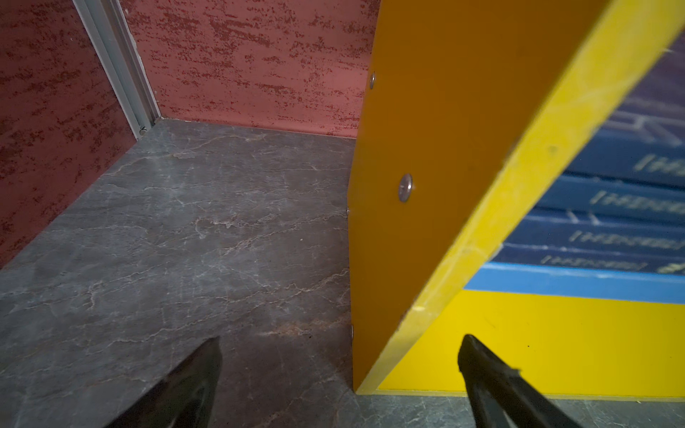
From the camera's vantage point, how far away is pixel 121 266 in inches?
8.11

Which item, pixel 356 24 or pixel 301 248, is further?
pixel 356 24

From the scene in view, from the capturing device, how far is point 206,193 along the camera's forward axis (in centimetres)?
28.0

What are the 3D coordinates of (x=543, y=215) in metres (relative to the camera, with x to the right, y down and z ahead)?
(0.049, 0.001, 0.057)

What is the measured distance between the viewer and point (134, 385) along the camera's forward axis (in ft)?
0.503

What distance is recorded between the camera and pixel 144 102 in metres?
0.376

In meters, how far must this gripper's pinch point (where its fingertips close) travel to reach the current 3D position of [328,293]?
0.120

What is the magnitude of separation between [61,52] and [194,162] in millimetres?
181

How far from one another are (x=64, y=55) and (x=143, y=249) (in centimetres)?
26.2

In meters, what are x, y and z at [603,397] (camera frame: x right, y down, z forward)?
(0.197, 0.129, 0.179)

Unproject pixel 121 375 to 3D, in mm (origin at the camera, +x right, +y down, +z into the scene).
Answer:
(-142, 99, 156)

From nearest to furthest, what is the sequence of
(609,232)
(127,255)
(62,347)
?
(609,232) → (62,347) → (127,255)

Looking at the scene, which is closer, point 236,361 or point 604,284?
point 604,284

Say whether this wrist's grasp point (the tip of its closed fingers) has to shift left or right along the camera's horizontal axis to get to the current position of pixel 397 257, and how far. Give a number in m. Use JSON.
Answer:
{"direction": "right", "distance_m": 0.025}

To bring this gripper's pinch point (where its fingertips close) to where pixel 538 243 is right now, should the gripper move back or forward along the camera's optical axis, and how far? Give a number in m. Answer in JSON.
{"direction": "back", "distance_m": 0.031}

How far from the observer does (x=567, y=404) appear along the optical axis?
17.7 centimetres

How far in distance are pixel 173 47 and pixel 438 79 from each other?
432 mm

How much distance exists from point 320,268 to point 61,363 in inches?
7.18

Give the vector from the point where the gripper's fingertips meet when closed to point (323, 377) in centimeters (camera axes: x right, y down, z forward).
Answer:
(-1.0, 5.7, 7.5)

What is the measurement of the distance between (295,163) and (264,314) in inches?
8.10

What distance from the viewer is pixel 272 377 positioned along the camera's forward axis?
0.165 metres

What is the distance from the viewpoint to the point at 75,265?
202mm

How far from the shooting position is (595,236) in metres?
0.060

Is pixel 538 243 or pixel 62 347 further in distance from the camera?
pixel 62 347

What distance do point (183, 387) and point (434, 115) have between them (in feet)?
0.361

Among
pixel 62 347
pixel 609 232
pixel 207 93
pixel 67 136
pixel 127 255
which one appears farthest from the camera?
pixel 207 93

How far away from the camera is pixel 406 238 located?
9.2 cm
